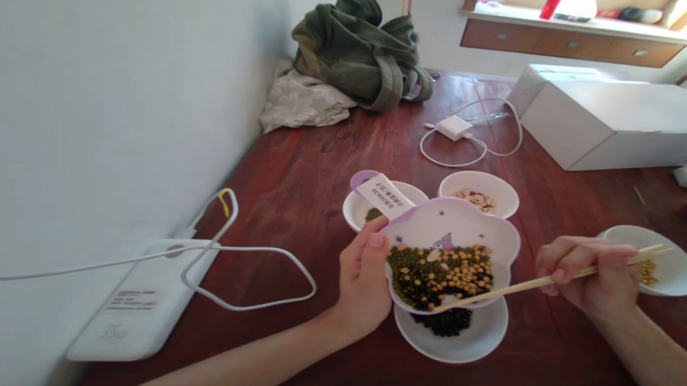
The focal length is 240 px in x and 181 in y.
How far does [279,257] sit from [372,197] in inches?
7.84

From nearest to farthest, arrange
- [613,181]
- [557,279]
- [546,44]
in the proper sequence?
[557,279] → [613,181] → [546,44]

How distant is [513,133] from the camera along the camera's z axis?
1.611 ft

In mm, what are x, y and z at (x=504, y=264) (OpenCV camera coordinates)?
(159, 97, 212)

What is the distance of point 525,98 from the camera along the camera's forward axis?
18.81 inches

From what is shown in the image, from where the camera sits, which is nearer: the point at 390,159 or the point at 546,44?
the point at 390,159

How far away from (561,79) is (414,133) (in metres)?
0.357

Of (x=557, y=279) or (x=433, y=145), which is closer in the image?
(x=557, y=279)

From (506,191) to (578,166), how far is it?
0.223m

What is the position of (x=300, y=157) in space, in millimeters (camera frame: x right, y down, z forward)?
(-73, -86, 484)

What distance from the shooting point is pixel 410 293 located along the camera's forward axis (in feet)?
0.754

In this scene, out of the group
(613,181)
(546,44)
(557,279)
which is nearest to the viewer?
(557,279)

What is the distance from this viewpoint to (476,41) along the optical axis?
4.526 feet

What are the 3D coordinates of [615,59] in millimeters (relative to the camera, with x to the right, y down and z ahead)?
(1806, -1216, 1231)

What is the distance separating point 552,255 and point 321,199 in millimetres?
324

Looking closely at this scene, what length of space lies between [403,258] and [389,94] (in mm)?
450

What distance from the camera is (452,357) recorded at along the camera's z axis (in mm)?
205

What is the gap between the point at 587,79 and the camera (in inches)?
16.33

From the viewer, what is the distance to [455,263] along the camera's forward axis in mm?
241

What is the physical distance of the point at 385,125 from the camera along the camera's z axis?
53.9 centimetres

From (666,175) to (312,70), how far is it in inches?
32.43

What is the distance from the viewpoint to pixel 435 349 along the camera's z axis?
21.9 cm
